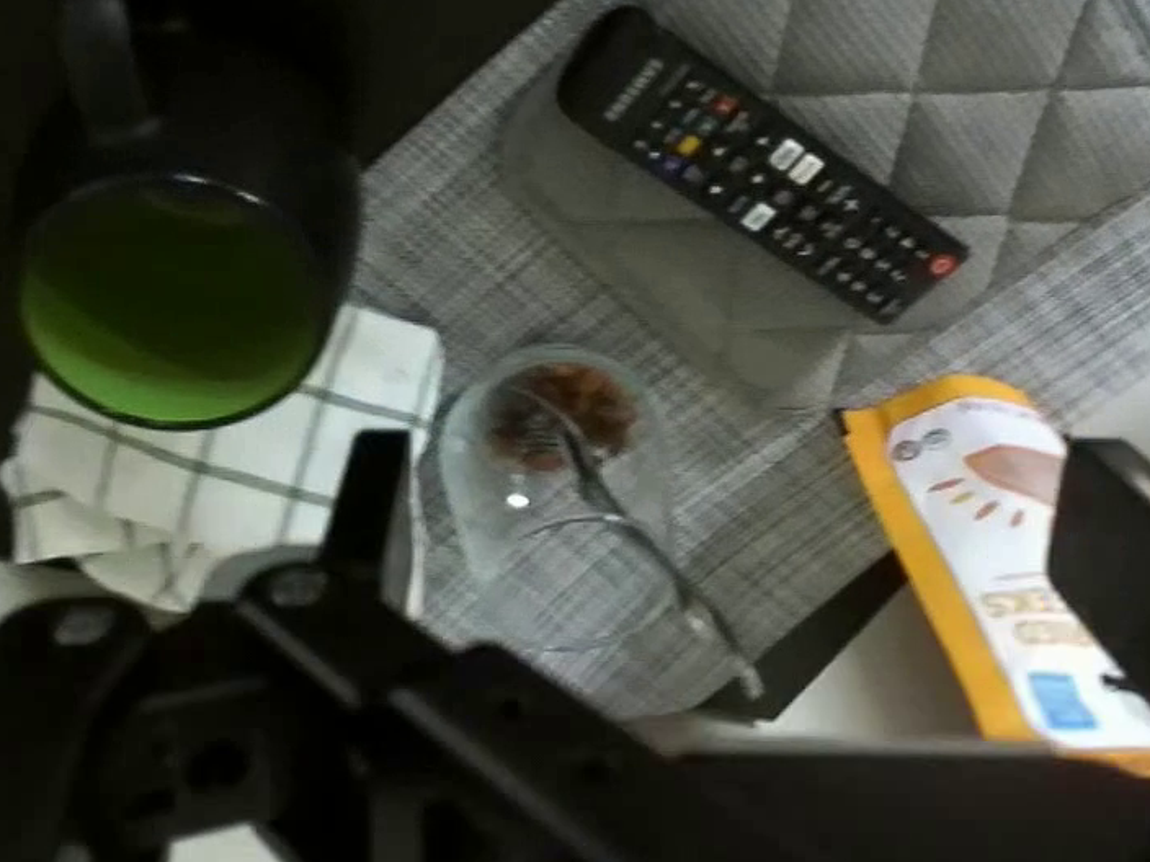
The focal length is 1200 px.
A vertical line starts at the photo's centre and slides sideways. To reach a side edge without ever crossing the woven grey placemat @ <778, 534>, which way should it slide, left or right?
left

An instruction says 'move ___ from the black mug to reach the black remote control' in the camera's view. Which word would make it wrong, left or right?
left

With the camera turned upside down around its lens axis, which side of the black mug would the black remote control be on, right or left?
left

